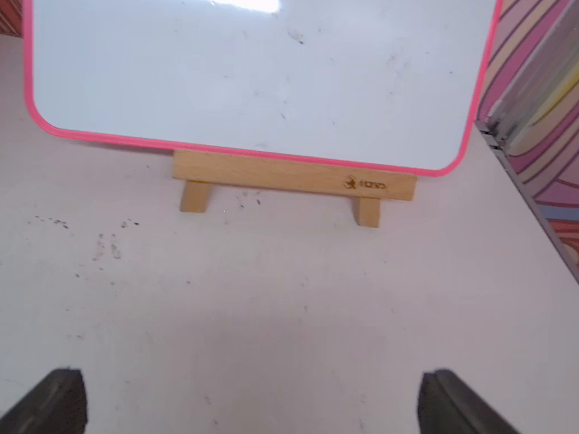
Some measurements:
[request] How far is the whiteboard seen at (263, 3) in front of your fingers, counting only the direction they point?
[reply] 232 millimeters
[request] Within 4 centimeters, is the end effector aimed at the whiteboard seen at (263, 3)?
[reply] no
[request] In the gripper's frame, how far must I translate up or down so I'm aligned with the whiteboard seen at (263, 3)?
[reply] 70 millimeters up
